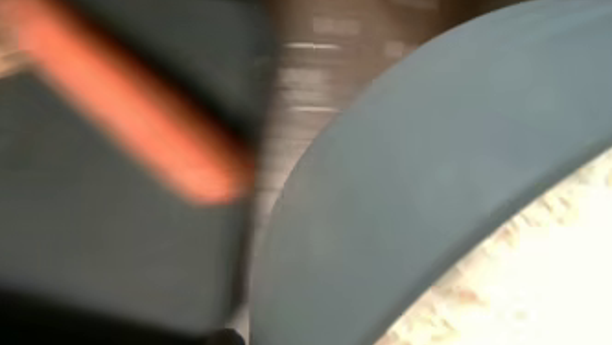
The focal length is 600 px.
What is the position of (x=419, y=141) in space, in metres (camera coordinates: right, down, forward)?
(0.014, -0.004, 0.074)

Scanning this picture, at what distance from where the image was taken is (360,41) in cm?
24.6

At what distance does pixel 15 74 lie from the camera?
0.26m

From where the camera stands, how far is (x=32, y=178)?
269 millimetres

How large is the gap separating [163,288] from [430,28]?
6.55 inches

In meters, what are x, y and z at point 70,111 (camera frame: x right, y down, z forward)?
(-0.105, -0.027, 0.259)

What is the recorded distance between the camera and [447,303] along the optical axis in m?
0.11

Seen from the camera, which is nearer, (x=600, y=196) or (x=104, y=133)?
(x=600, y=196)

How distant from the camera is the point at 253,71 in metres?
0.25

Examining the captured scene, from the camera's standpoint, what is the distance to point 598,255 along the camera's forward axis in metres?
0.12

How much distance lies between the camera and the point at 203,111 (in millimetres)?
251

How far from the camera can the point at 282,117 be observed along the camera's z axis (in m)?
0.26

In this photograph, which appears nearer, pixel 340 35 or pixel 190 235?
pixel 340 35

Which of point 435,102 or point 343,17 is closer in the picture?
point 435,102

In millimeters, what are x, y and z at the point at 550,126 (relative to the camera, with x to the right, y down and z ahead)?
(24, -5, 60)

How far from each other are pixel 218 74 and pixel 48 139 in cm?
8.5

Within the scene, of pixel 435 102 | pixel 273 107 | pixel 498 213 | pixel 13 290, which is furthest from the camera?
pixel 13 290

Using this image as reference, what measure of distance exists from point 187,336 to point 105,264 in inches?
2.04

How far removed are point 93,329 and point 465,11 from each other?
0.732 feet

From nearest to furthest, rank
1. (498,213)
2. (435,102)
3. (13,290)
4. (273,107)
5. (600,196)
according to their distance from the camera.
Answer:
1. (498,213)
2. (435,102)
3. (600,196)
4. (273,107)
5. (13,290)

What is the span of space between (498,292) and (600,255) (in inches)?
0.80

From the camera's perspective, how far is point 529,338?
120 millimetres
